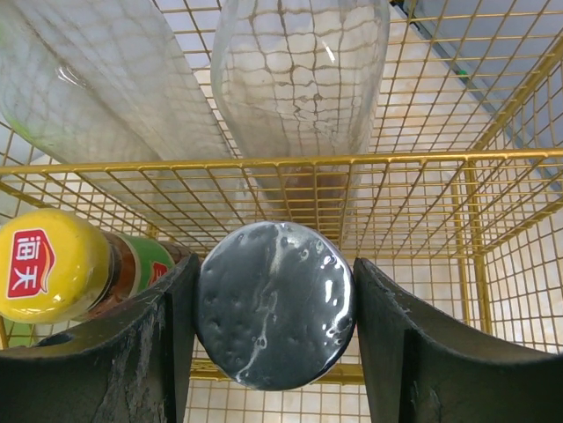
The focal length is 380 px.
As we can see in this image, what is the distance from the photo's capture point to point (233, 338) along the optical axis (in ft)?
0.405

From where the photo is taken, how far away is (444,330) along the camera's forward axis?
0.080 metres

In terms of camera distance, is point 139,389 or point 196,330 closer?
point 139,389

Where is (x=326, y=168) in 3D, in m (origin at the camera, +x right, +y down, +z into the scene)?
(0.018, -0.016, 0.147)

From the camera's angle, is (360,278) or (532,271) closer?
(360,278)

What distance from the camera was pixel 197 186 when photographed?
16.5cm

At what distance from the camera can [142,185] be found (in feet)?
0.523

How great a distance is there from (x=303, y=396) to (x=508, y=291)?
0.181m

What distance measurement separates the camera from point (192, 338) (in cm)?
11.9

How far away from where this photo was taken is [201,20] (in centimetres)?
35.3

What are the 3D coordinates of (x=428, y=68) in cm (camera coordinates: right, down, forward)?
(14.4, -13.9, 36.6)

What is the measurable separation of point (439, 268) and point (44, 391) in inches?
11.97

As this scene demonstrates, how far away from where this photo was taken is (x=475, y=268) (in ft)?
0.993

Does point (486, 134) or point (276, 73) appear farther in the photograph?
point (486, 134)

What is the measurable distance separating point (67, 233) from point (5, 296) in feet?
0.075

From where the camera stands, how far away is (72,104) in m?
0.124

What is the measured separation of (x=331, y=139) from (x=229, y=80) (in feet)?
0.139
